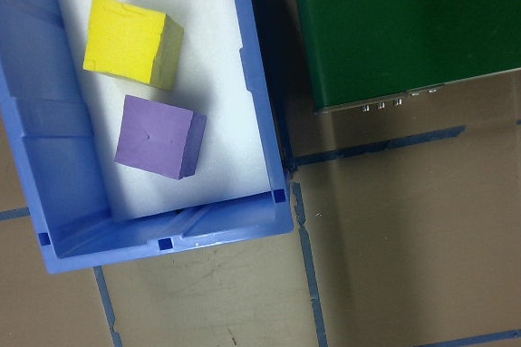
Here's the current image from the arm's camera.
From the viewpoint of this photo, the blue bin @ [43, 110] is 34.7 cm away.
The span of the purple block @ [160, 135] from edge to edge is 7.3 cm.
A string stretched from the blue bin @ [43, 110] to the purple block @ [160, 135] would measure 9.7 cm.
